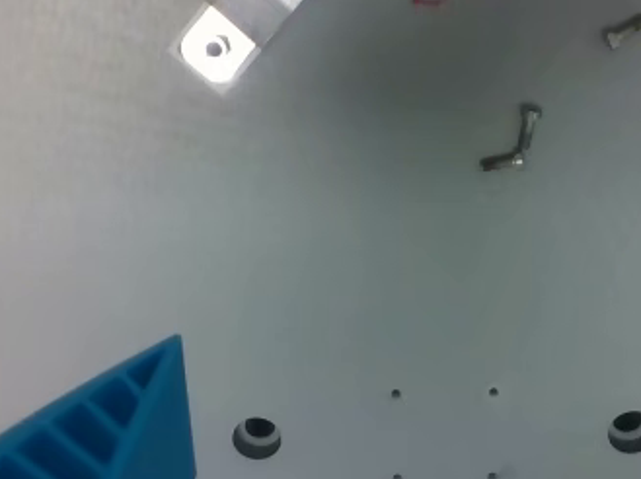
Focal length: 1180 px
> Identify whichever of the metal bracket located at 248,6 and point 417,405 lies farther from the camera.
point 417,405
> What's the distance from my viewpoint to the pale grey metal worktop located at 408,246 in cm?
41.4
> How far does the small bolt located at 525,129 lie from the point of view of this shot in cm?
39.4
> what depth is the grey desk located at 367,265 at
Measure in cm.
41.8
> What's the z-distance of point 608,458 from the camera in cm?
44.1
> What's the z-distance of point 622,308 from the camera in cm?
41.9
> depth of point 474,476
Measure in cm.
44.6
> Camera-to-point 632,117 range in cm?
39.4
